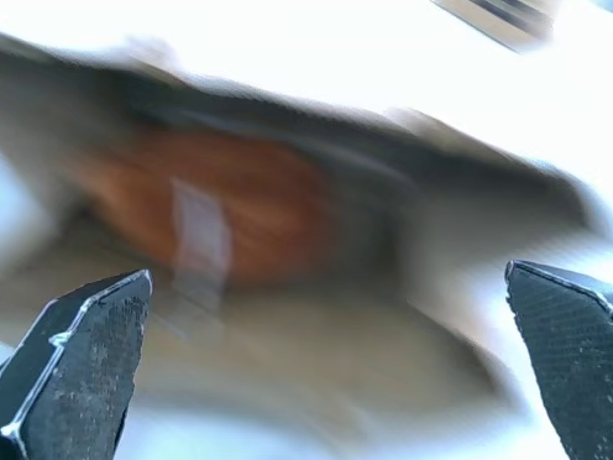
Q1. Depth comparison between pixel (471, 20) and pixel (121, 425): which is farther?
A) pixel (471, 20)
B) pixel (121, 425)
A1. A

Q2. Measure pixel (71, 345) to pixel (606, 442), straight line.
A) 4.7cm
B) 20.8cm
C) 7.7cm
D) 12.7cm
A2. C

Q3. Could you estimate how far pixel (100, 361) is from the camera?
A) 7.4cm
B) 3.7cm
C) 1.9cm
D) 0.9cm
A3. A

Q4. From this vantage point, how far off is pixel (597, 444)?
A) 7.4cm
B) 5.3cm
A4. A

